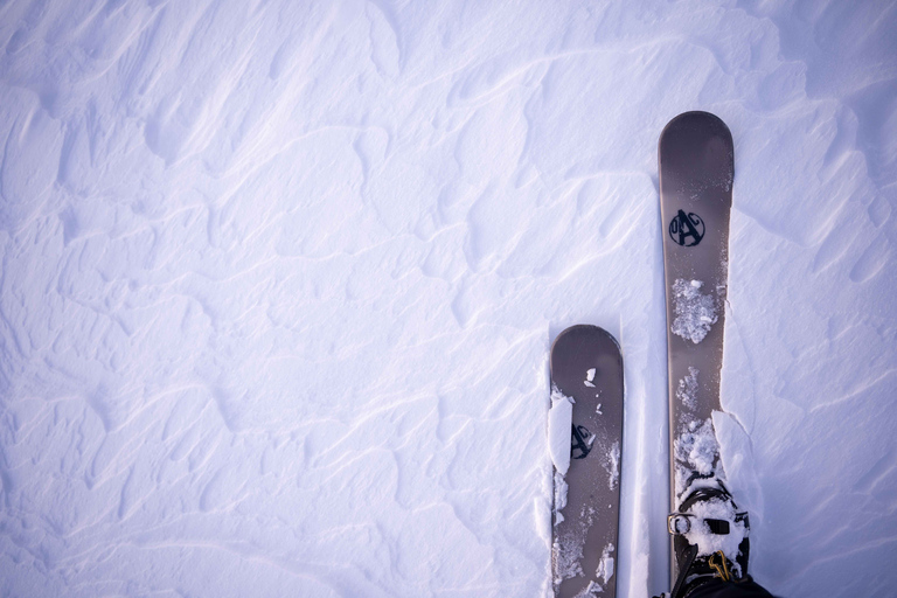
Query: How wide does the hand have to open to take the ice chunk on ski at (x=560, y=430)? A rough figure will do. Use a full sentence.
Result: The real-world width of the ice chunk on ski at (x=560, y=430) is close to 0.04 m.
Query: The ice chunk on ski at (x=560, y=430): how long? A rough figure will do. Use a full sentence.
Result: A ruler laid along the ice chunk on ski at (x=560, y=430) would read about 0.15 m.
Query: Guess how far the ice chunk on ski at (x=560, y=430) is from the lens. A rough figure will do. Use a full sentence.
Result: The depth of the ice chunk on ski at (x=560, y=430) is 0.93 m.
